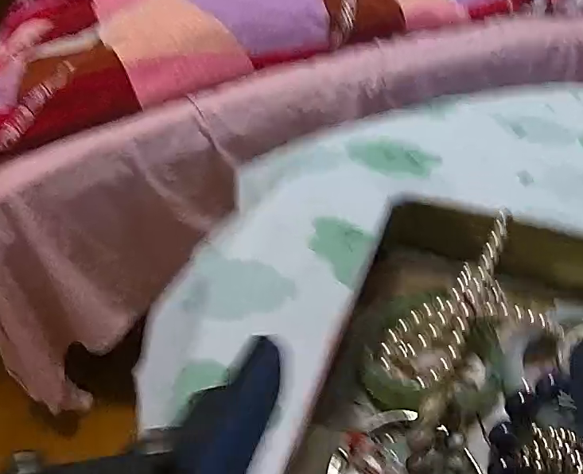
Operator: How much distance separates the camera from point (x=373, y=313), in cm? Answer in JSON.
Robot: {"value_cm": 23.4}
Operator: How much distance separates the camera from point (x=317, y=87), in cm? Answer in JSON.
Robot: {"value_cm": 81.6}
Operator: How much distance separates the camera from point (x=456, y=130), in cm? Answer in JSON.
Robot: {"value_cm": 35.7}
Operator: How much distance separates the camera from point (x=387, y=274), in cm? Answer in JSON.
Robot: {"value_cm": 25.1}
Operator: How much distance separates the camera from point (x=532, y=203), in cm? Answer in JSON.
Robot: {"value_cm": 29.3}
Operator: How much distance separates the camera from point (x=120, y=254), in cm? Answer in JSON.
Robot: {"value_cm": 76.8}
